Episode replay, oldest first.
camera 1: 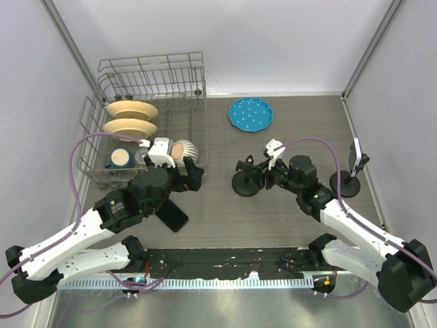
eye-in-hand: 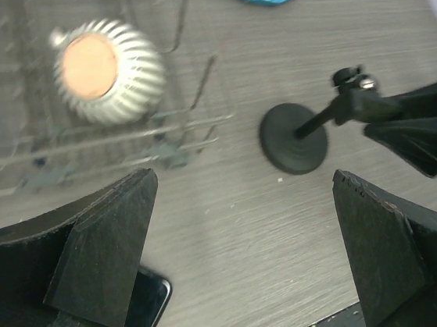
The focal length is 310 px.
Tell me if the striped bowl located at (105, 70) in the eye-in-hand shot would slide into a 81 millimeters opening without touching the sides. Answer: No.
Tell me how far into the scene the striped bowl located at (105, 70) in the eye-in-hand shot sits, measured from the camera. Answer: About 274 millimeters.
